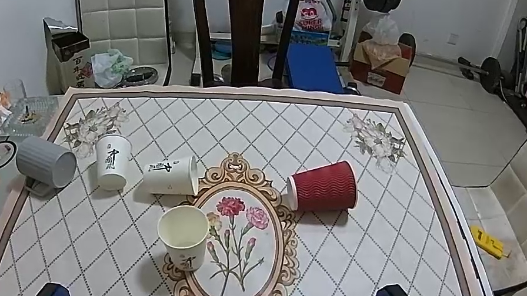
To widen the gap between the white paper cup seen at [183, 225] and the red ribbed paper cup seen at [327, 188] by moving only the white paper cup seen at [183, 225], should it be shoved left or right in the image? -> Left
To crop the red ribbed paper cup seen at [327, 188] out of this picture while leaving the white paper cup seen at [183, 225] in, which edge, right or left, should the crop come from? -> Right
